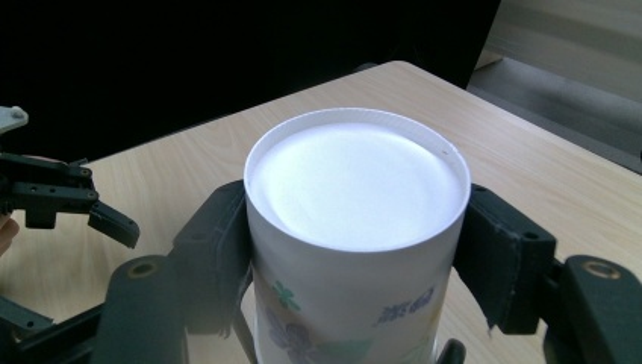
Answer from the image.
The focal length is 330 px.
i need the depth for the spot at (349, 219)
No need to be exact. It's 7 cm away.
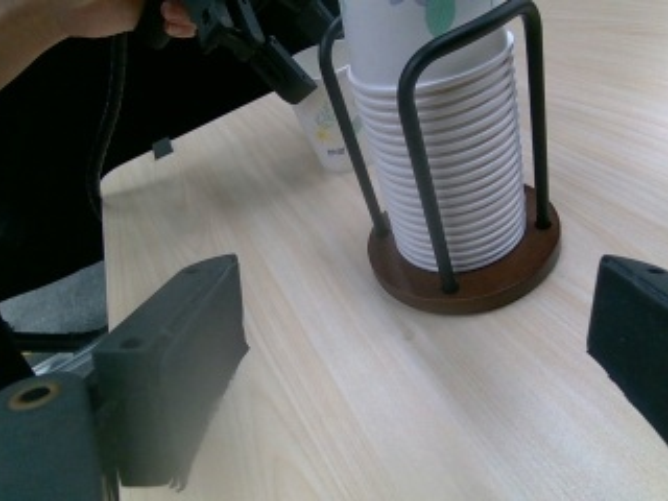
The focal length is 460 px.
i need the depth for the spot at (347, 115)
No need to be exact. It's 22 cm away.
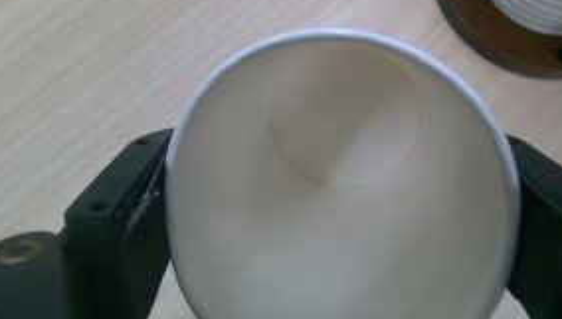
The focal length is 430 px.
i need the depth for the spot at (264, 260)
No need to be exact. It's 10 cm away.
